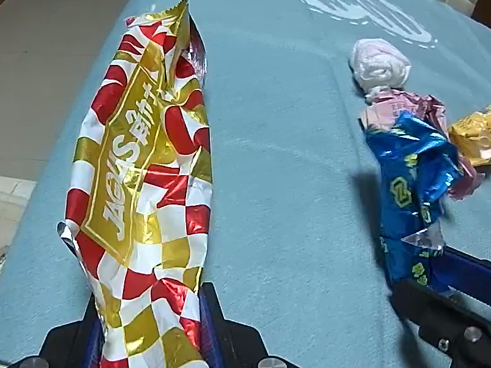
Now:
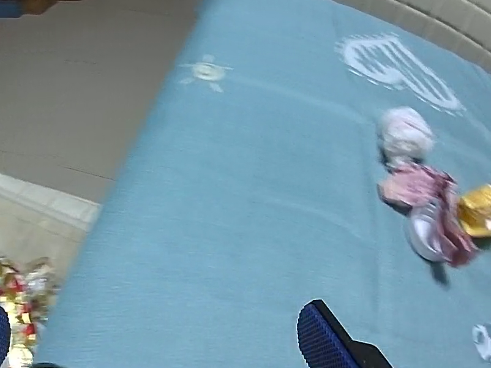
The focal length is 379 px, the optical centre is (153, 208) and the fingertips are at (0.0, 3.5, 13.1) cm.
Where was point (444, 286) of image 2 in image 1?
[446, 222]
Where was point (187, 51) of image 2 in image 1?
[129, 5]
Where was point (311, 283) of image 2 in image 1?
[292, 230]
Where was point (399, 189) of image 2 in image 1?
[381, 119]
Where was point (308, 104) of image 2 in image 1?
[267, 42]
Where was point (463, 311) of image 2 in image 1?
[472, 247]
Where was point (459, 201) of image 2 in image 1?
[449, 128]
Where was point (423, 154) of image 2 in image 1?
[401, 81]
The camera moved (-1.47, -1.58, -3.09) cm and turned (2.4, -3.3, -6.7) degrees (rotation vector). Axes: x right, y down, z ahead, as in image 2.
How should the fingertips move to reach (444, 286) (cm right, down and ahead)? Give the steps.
Same point in image 1: (446, 222)
Lens distortion: too large to triangulate
Depth by eye: about 18.9 cm
Right of the camera: about 19.0 cm
Down from the camera: about 5.1 cm
From the fingertips = (right, down, depth) - fingertips = (19.0, 5.1, 18.9) - (0.0, 3.5, 13.1) = (19.0, 1.6, 5.8) cm
Between the fingers? no
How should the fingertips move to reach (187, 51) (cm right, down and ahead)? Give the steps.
Same point in image 1: (129, 5)
Lens distortion: too large to triangulate
Depth by eye: about 32.6 cm
Right of the camera: about 3.2 cm
Down from the camera: about -14.4 cm
From the fingertips = (right, down, depth) - fingertips = (3.2, -14.4, 32.6) - (0.0, 3.5, 13.1) = (3.2, -17.9, 19.5) cm
Between the fingers? no
